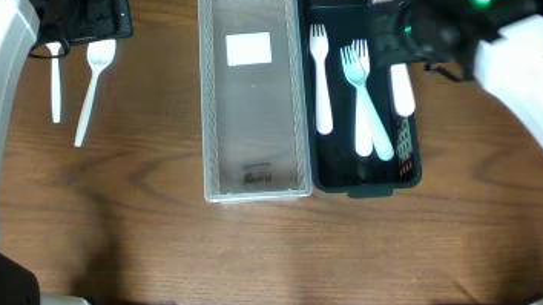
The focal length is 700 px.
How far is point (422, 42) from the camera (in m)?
0.676
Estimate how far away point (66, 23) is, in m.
0.646
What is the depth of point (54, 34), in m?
0.663
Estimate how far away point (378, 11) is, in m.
0.717
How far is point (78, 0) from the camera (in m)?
0.652
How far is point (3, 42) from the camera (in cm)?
47.5
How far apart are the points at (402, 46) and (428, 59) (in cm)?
3.1
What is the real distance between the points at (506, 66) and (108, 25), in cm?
36.9
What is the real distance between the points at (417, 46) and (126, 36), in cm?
28.7
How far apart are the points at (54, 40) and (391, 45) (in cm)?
33.6
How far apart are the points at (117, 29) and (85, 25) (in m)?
0.034
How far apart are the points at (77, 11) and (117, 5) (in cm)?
5.5
